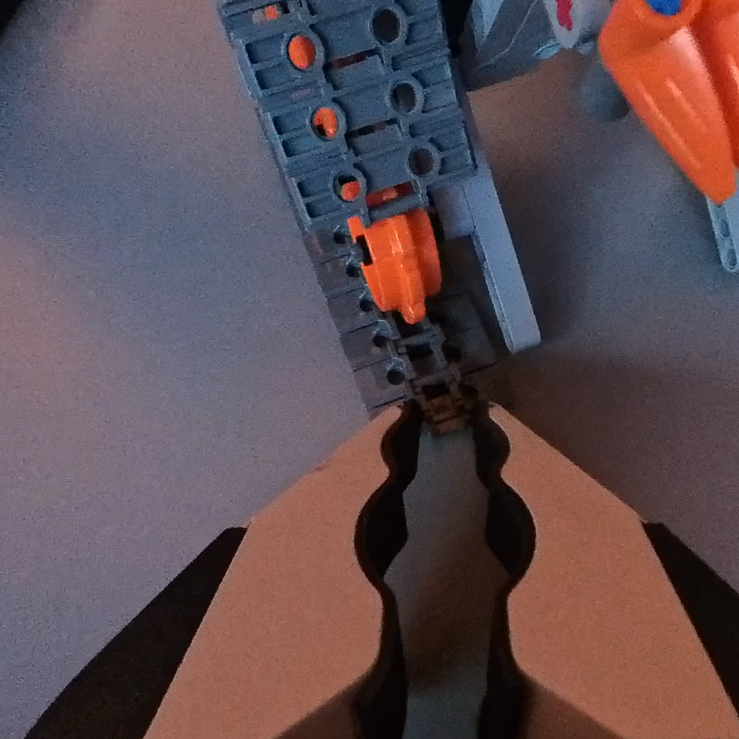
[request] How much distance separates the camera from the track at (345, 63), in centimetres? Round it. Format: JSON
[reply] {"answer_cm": 13}
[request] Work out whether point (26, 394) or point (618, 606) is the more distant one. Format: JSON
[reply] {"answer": "point (26, 394)"}
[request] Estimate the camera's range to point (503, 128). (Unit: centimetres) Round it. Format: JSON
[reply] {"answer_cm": 20}
